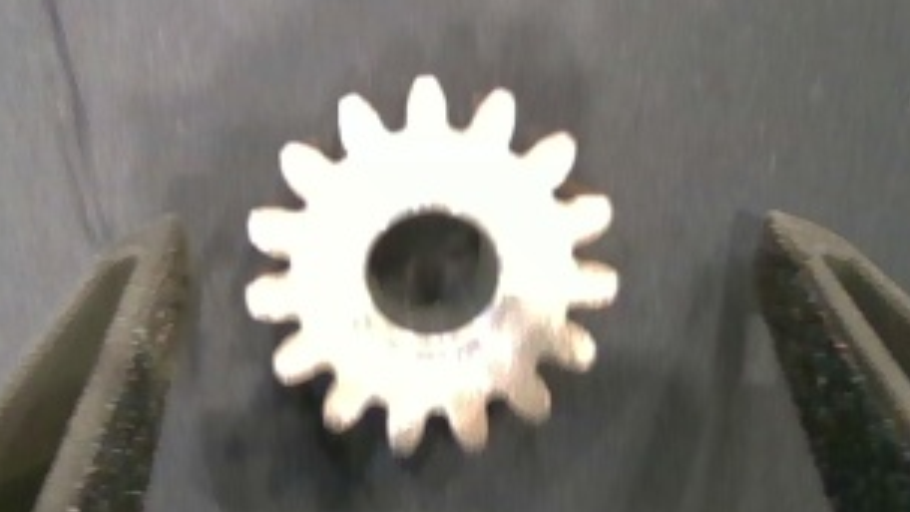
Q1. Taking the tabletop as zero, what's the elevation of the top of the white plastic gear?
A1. 2.5 centimeters

